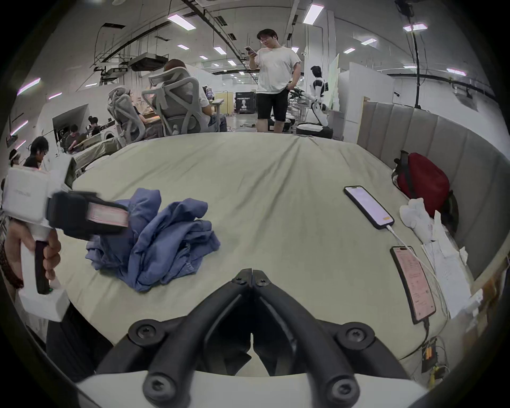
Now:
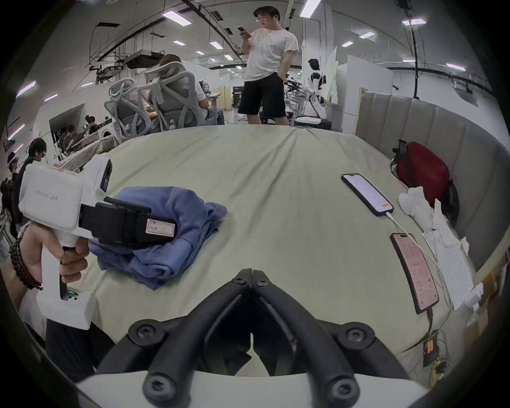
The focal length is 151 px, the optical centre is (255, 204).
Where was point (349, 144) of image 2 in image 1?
[352, 154]
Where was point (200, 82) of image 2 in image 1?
[203, 88]
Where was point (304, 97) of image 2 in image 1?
[306, 104]
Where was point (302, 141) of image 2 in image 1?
[305, 151]
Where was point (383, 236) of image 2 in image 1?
[383, 249]
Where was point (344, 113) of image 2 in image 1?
[346, 120]
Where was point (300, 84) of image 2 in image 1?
[302, 91]
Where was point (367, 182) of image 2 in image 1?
[368, 194]
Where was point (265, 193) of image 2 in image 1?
[270, 205]
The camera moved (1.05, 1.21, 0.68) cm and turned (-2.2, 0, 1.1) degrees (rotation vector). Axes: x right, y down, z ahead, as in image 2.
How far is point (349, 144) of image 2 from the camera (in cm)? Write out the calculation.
Same point in image 1: (352, 154)
Lens distortion: too large to triangulate
Estimated depth: about 64.2 cm
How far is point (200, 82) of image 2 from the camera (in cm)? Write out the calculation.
Same point in image 1: (203, 88)
Lens distortion: too large to triangulate
Estimated depth: about 148.3 cm
